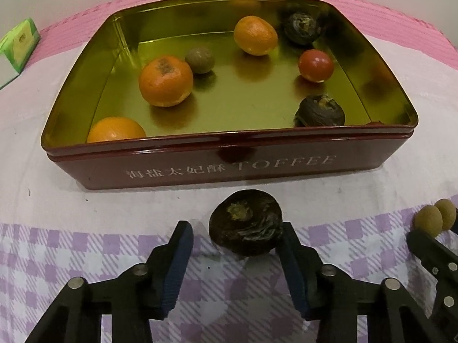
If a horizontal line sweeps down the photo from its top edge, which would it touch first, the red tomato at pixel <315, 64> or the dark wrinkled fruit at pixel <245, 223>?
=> the red tomato
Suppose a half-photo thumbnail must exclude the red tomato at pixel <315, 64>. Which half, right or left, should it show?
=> left
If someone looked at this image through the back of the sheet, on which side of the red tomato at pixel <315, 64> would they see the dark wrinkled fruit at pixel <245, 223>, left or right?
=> right
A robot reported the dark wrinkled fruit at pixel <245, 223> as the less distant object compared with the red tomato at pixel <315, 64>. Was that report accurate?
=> yes
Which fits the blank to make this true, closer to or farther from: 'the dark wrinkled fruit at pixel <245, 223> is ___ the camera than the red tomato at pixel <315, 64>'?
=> closer to
